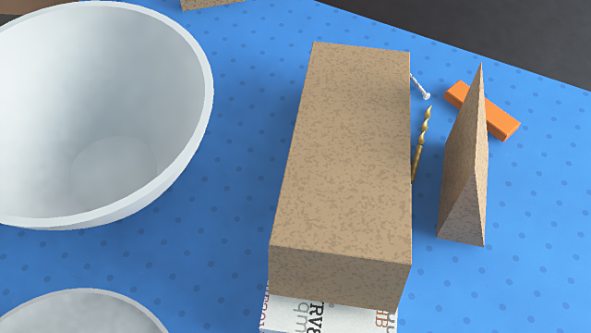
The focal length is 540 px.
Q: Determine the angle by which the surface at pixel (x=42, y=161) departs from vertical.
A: approx. 33°
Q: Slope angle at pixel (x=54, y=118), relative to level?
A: approx. 58°
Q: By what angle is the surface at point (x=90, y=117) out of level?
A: approx. 57°
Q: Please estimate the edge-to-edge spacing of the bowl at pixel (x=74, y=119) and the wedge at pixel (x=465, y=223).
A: approx. 14 cm
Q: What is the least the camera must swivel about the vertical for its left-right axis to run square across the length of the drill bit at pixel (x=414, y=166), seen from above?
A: approx. 18°
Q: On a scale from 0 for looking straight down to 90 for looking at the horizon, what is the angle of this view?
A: approx. 31°
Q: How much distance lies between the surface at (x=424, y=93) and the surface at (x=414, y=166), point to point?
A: approx. 7 cm
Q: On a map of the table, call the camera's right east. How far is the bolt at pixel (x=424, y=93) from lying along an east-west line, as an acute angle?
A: approx. 63°
